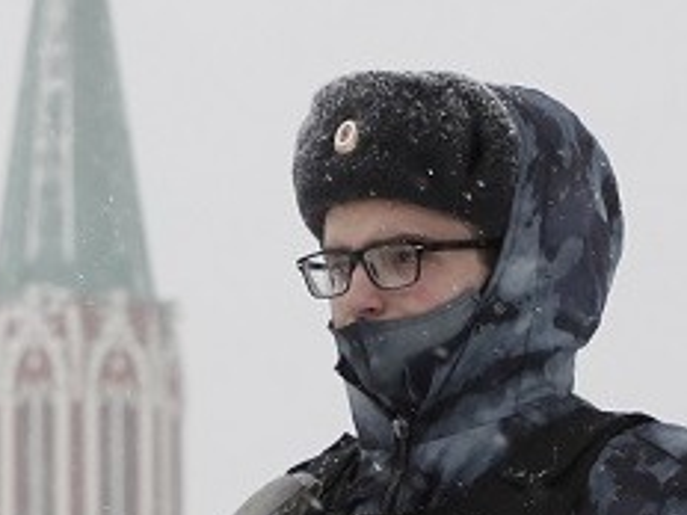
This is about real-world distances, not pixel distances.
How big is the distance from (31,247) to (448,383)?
65959 mm

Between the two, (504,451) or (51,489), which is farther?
(51,489)

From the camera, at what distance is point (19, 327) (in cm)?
6871

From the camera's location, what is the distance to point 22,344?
68.5 metres

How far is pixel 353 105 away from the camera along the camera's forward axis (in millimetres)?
4296

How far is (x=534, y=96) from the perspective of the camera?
428 cm

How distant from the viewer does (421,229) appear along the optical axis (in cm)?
421

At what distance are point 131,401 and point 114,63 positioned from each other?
7.59m

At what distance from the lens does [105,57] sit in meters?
73.0

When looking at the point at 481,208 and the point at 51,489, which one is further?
the point at 51,489

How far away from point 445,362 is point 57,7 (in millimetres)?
70059

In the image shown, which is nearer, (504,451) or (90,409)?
(504,451)

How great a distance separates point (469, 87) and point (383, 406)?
35 cm

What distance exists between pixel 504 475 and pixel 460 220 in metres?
0.28

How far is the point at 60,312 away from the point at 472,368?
64540mm

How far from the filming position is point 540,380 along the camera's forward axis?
165 inches

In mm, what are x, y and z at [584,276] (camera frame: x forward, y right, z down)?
(4195, 253, 20)

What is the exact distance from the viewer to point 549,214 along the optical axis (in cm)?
417

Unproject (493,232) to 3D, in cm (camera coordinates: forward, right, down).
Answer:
(419, 16, -3)

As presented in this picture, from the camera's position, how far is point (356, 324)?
4.19 meters

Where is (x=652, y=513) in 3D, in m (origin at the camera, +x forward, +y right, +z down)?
(4.02, 0.31, 0.26)
